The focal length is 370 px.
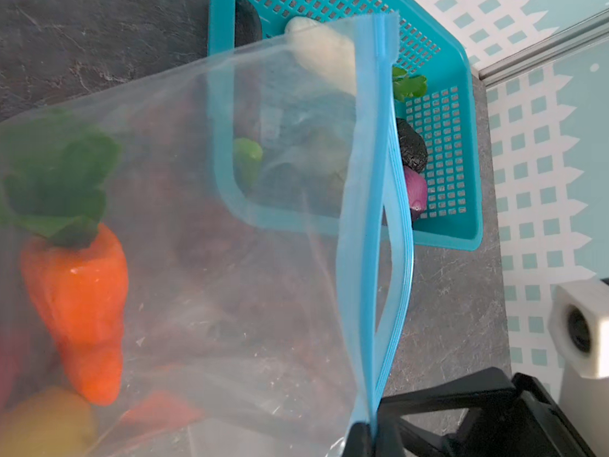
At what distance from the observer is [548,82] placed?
2.235ft

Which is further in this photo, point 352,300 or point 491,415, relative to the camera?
point 491,415

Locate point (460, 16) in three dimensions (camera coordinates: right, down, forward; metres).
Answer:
(0.283, -0.358, 0.628)

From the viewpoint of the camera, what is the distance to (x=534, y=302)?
674mm

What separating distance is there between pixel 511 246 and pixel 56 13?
2.505 ft

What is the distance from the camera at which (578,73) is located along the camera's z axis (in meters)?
0.637

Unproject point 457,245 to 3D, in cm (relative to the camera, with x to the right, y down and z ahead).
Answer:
(17.9, 1.8, 40.4)

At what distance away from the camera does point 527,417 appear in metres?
0.174

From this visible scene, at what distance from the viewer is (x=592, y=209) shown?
1.975ft

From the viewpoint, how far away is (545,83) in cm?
68.6

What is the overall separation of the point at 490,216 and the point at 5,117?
0.701 meters

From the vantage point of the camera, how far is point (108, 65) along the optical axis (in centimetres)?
31.8

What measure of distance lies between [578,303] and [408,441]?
11.3cm

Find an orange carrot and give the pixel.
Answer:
(80, 304)

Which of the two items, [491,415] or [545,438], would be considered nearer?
[545,438]

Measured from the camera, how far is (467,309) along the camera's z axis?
0.590 metres

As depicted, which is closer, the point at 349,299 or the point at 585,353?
the point at 349,299

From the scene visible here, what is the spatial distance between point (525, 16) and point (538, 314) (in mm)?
530
